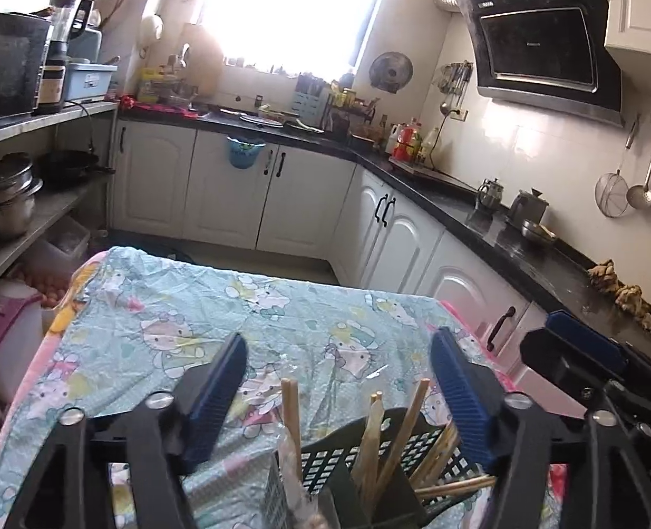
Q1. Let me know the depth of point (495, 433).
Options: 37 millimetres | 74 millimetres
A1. 74 millimetres

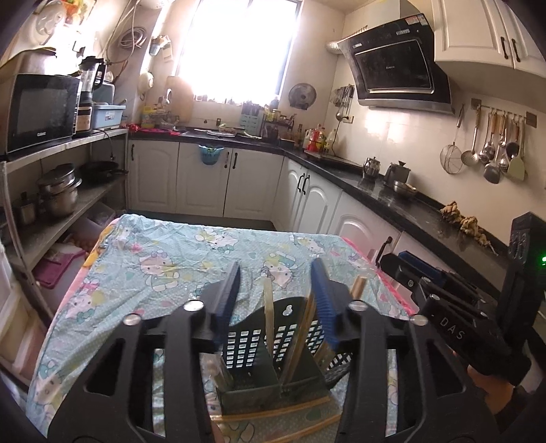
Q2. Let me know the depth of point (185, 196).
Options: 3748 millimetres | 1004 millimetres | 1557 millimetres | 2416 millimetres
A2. 1557 millimetres

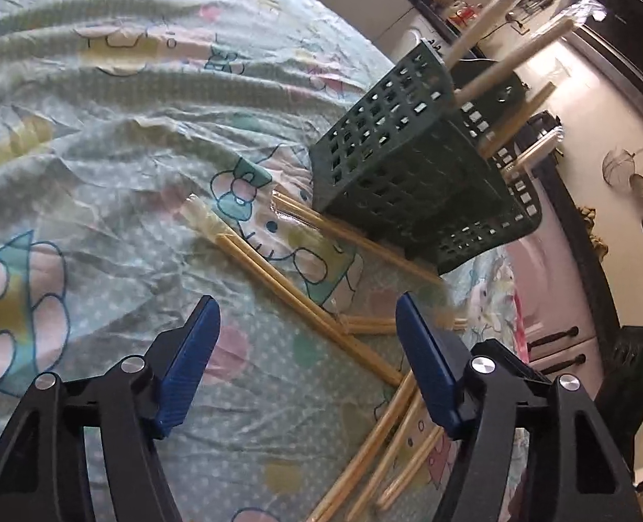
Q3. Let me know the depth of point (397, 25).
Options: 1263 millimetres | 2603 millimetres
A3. 1263 millimetres

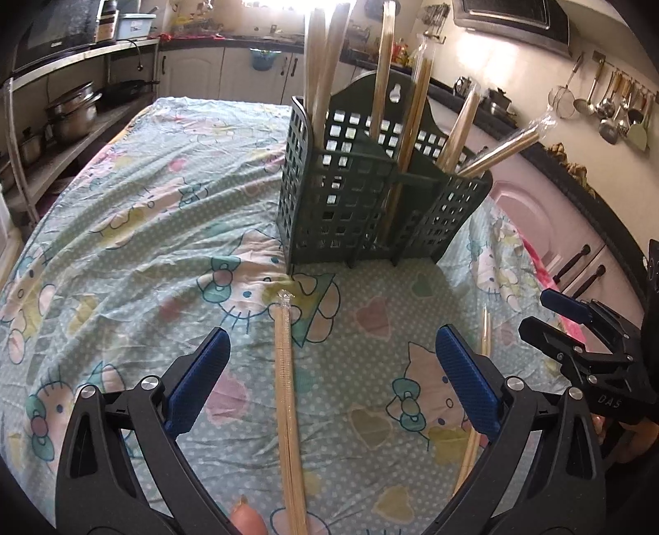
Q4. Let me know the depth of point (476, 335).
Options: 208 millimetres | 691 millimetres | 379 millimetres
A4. 208 millimetres

